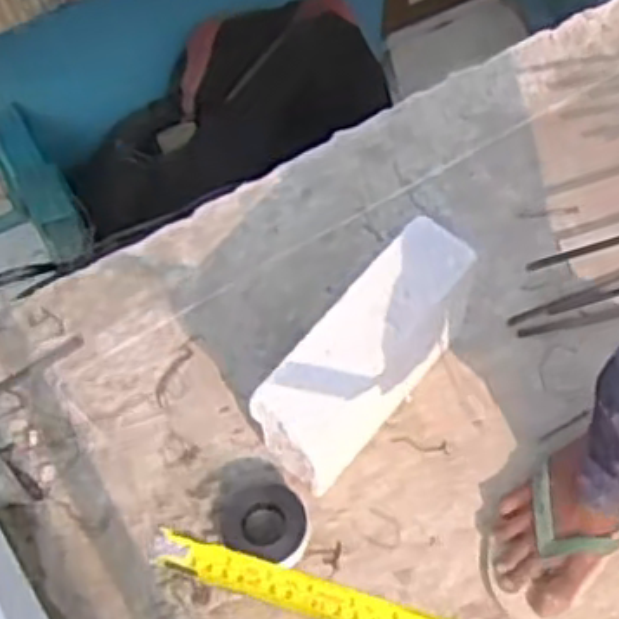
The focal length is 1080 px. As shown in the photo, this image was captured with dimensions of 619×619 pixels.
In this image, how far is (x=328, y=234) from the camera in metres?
1.228

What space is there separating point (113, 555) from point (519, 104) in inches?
28.30

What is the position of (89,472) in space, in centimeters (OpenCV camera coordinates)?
(-22.9, 17.0, 115.0)

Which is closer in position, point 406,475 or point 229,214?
point 406,475

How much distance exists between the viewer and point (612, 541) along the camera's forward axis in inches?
41.41

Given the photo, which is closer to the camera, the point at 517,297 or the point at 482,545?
the point at 482,545

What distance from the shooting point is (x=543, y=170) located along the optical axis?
1281mm

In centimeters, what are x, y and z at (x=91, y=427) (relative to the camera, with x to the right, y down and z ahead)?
(-23.0, 12.4, 116.1)

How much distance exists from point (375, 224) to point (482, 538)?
1.245ft

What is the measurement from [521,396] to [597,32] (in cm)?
52.2

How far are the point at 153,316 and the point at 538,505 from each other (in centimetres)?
47.6

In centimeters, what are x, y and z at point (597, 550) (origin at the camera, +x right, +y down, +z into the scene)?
(28.4, 23.8, 105.2)

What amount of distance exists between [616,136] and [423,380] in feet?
1.328

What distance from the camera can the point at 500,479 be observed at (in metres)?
1.120

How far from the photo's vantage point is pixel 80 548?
1.127 m

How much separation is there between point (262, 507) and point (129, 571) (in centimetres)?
15.0

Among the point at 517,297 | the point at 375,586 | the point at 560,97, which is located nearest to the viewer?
the point at 375,586

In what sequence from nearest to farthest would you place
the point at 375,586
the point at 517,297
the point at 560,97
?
the point at 375,586
the point at 517,297
the point at 560,97

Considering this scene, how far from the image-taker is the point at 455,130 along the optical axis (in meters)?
1.322

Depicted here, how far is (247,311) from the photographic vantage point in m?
1.183

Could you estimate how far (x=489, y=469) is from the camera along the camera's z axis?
1.122m

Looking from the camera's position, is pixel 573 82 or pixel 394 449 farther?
pixel 573 82

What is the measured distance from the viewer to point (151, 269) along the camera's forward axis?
4.097 feet
